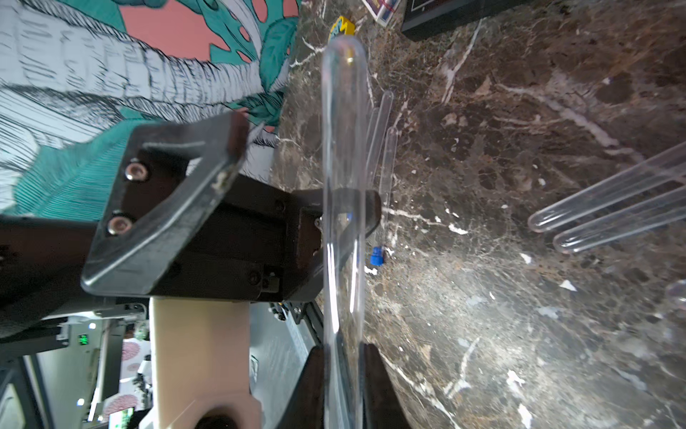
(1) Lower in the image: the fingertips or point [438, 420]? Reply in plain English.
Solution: In the image, point [438, 420] appears lower than the fingertips.
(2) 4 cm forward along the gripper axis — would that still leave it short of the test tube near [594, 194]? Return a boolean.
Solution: true
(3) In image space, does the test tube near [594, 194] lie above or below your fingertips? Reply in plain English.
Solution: The test tube near [594, 194] appears above the fingertips in the frame.
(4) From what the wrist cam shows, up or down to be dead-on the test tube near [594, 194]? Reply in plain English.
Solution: Up, in the image.
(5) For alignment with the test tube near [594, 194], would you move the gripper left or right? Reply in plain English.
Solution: For the test tube near [594, 194], it's right.
